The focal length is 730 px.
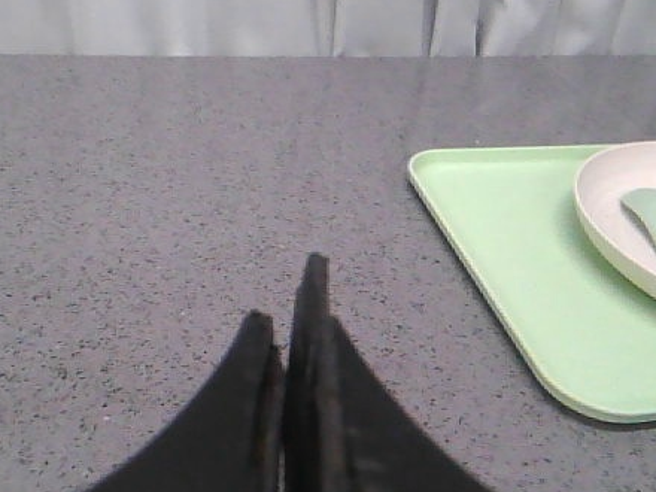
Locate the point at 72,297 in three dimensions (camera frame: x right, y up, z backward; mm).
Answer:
(-142, -28, -405)

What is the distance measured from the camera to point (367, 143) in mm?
597

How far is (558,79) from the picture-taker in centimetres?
76.5

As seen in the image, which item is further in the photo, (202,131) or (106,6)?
(106,6)

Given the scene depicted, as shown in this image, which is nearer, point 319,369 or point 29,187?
point 319,369

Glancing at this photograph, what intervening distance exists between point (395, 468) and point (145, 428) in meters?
0.280

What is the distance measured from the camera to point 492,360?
39.8 cm

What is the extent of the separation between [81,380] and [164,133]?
0.271 metres

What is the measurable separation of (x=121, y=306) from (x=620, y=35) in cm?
67.7

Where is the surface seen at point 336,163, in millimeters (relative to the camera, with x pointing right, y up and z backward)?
(6, 64, -565)

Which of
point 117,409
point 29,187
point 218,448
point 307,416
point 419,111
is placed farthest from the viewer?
point 419,111

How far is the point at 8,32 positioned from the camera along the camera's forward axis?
0.670 meters

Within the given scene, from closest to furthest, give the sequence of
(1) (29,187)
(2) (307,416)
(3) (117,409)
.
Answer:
(2) (307,416) → (3) (117,409) → (1) (29,187)

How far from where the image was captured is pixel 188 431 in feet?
0.273

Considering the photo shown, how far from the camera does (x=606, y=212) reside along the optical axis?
519 mm

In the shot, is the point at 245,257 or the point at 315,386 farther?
the point at 245,257

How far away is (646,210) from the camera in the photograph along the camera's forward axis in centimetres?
51.3

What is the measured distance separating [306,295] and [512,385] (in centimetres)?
28.4

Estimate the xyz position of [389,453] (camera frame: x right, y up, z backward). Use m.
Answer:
(0.007, -0.022, -0.080)

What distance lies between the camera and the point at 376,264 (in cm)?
45.8

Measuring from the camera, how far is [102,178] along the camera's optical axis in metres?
0.512

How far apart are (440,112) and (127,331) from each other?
15.27 inches

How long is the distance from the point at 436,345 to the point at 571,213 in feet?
0.619
